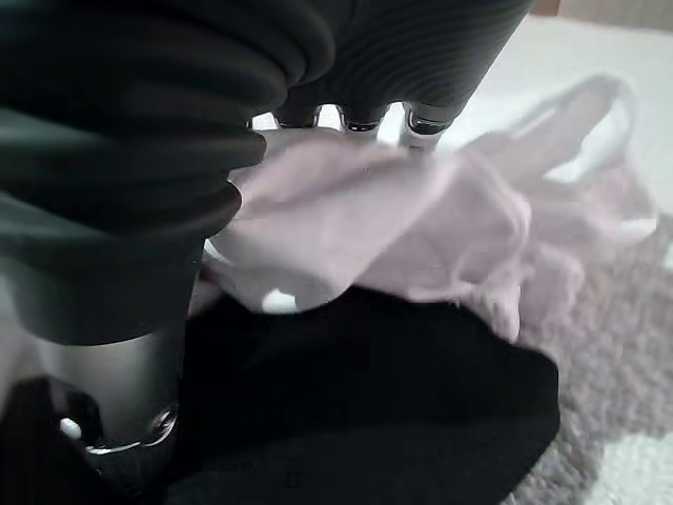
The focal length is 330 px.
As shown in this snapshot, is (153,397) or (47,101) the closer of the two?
(47,101)

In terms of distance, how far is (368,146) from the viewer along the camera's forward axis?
0.343 feet

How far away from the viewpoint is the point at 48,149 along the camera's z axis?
0.151 ft

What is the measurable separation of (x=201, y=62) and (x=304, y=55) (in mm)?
19

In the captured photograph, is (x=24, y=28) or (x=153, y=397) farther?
(x=153, y=397)

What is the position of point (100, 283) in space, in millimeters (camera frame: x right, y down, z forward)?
(-39, 3, 59)

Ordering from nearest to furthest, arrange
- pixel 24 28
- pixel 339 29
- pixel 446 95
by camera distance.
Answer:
pixel 24 28, pixel 339 29, pixel 446 95

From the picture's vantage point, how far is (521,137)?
0.237 metres

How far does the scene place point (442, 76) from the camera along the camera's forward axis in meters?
0.080

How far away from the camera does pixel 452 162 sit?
112mm

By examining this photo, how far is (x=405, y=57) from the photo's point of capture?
7.2cm

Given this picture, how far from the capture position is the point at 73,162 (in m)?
0.047

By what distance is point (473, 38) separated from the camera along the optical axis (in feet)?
0.222

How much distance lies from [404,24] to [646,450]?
15.5 centimetres

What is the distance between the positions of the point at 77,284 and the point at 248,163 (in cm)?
3.9

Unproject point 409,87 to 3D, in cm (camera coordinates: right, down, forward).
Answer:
(2.2, -4.6, 8.5)

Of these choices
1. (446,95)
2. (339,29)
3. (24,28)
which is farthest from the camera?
(446,95)

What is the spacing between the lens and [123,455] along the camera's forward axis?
0.074 metres

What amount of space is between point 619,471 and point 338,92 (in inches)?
5.88

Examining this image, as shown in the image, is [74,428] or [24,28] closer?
[24,28]

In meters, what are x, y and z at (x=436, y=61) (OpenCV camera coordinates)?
(0.026, -0.046, 0.074)

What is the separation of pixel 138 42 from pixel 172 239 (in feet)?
0.099

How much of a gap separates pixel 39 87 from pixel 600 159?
293 millimetres
